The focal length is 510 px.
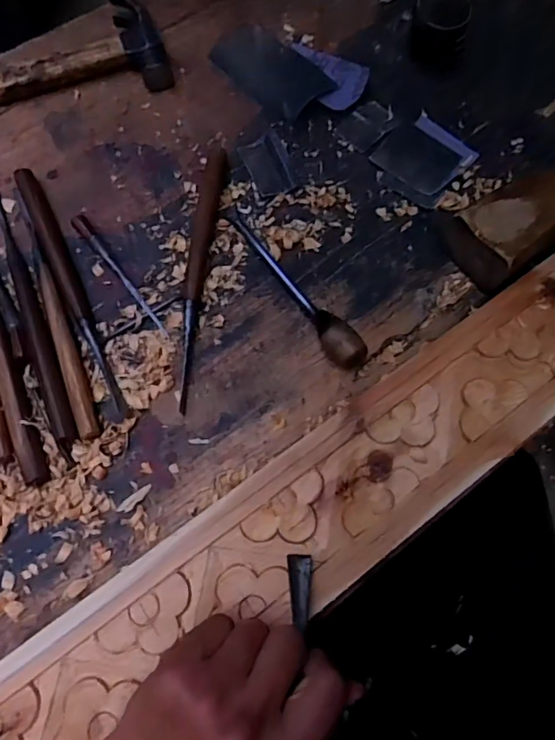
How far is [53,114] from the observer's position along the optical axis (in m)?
0.502

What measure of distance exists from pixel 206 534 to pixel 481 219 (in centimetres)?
32.4

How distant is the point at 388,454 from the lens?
1.193 ft

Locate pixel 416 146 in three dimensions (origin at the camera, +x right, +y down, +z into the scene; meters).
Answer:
(0.135, -0.218, 0.495)

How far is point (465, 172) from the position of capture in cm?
48.8

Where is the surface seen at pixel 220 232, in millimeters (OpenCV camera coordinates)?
(-52, -125, 461)

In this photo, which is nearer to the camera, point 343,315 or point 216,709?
point 216,709

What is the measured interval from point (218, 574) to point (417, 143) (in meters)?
0.429

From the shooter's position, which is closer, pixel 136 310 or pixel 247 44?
pixel 136 310

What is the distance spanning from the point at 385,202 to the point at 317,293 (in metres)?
0.118

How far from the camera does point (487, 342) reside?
39.5 centimetres

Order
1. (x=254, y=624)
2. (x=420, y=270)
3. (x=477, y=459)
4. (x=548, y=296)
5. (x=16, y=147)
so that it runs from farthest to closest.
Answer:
(x=16, y=147)
(x=420, y=270)
(x=548, y=296)
(x=477, y=459)
(x=254, y=624)

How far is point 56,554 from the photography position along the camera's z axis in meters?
0.367

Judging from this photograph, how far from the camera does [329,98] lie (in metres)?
0.502

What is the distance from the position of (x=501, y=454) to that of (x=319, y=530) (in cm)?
14.6

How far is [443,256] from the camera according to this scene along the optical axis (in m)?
0.450

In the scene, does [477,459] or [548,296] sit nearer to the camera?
[477,459]

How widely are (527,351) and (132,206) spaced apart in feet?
1.191

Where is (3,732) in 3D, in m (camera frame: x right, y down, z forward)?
(-0.166, 0.220, 0.308)

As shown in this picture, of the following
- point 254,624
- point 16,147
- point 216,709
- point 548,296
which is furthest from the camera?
point 16,147

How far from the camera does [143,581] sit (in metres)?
0.336

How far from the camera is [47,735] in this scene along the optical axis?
309 mm

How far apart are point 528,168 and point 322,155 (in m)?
0.200
